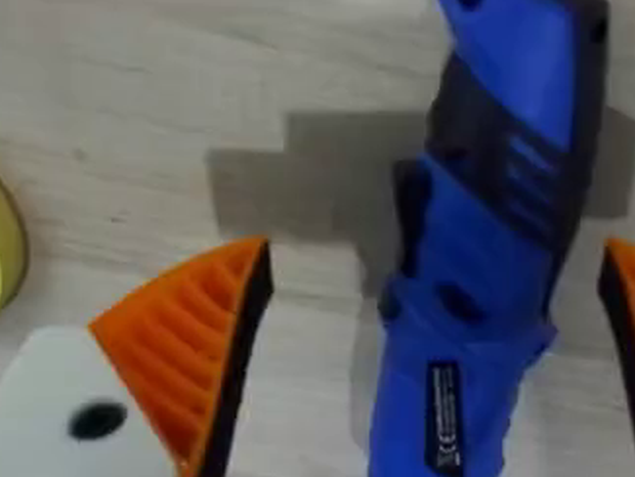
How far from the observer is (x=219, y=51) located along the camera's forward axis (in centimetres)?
21.6

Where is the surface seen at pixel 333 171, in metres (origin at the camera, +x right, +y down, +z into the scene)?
(0.005, -0.022, 0.231)

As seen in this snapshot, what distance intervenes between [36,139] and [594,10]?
0.571 ft

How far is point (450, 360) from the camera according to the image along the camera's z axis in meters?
0.211

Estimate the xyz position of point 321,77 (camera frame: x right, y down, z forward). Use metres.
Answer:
(0.001, -0.048, 0.215)

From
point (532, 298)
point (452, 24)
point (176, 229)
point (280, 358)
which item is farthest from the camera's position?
point (280, 358)

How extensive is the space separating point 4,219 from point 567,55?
18.5cm

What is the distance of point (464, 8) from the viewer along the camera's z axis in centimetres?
16.6

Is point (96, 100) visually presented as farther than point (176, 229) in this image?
No

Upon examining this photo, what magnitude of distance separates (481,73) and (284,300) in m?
0.120

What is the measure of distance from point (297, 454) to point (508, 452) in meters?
0.087

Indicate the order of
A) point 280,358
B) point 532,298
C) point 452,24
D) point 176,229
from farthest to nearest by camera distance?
point 280,358
point 176,229
point 532,298
point 452,24

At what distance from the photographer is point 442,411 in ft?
0.724

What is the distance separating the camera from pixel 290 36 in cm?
21.0

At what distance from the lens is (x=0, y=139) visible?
9.54 inches

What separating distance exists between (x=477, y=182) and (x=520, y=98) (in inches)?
1.00

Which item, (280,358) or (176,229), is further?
(280,358)

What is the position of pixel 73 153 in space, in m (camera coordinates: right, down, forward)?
(-0.077, -0.027, 0.242)

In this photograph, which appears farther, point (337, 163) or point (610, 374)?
point (610, 374)

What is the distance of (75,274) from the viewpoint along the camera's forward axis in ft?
0.876

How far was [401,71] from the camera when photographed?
21.0 cm

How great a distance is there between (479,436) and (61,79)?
172 millimetres

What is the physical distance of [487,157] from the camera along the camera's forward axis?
0.182 meters
